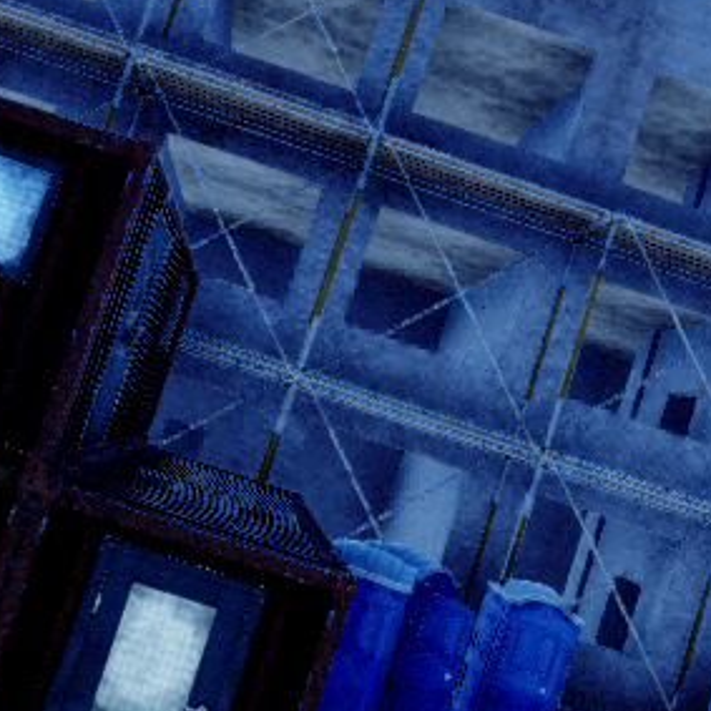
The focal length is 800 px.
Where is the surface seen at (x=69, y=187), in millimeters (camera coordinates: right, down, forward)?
(-2185, -1270, 5919)

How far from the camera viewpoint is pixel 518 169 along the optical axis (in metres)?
14.8

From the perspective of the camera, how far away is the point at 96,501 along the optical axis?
227 inches

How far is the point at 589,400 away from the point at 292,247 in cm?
931

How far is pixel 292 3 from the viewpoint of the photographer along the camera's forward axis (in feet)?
57.6

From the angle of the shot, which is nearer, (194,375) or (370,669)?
(370,669)

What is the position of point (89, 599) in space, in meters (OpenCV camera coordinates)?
(-1.98, 1.79, 5.73)

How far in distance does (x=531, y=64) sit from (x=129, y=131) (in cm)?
862

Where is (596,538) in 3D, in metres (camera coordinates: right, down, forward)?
(5.31, 4.13, 18.57)

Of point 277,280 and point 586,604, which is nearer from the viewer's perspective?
point 586,604

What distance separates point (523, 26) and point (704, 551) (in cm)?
998

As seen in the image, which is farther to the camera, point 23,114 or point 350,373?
point 350,373

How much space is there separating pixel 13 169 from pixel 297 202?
39.5ft

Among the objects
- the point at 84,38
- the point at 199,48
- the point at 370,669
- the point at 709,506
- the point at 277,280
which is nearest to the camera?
the point at 370,669

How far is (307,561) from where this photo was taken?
20.7ft

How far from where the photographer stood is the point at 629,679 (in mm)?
14500

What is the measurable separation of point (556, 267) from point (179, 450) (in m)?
14.8

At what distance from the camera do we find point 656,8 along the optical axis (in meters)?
15.4

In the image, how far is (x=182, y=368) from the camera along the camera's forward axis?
1376cm

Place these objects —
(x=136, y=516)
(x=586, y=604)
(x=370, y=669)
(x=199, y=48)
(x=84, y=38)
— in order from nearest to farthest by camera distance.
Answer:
(x=136, y=516), (x=370, y=669), (x=84, y=38), (x=199, y=48), (x=586, y=604)

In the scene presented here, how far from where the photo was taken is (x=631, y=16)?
603 inches

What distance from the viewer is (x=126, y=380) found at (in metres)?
8.16

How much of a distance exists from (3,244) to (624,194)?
1204cm
